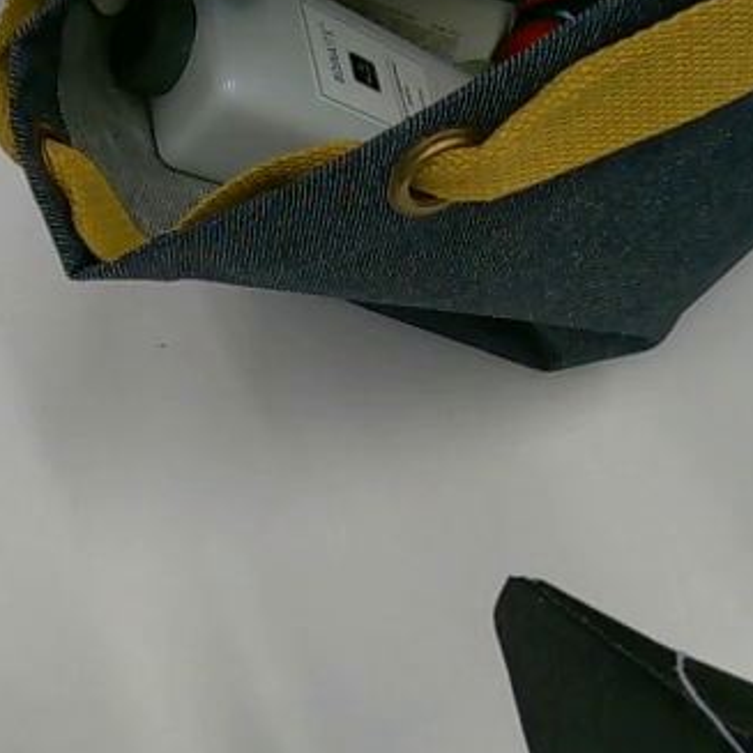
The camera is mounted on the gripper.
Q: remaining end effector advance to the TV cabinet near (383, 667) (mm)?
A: I don't see the TV cabinet anywhere in the frame.
Q: Give a pixel on a white bottle, and its distance along the optical axis in mm.
A: (277, 77), 305mm
